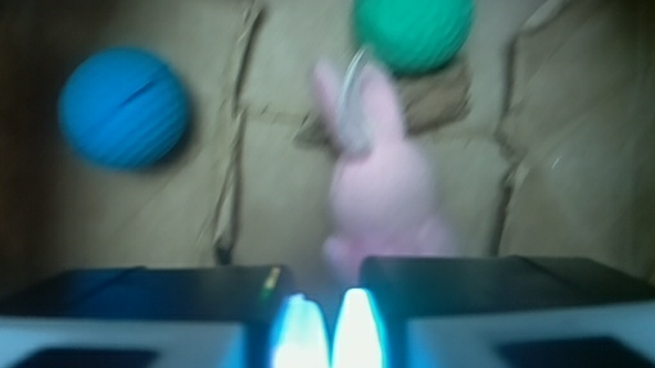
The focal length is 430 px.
Quick one: depth of the blue ball at (123, 108)? Reply in plain English.
In camera coordinates, the blue ball at (123, 108) has a depth of 0.133 m.
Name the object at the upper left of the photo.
A blue ball
Width of the blue ball at (123, 108) greater than 0.02 m?
yes
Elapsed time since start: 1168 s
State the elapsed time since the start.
1168 s
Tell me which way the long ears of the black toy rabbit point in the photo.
The toy rabbit is pink, not black, and its ears point toward the top of the photo.
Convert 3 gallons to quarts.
3 gallons is 12 quarts.
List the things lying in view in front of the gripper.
Blue ball, green ball, pink bunny, brown piece
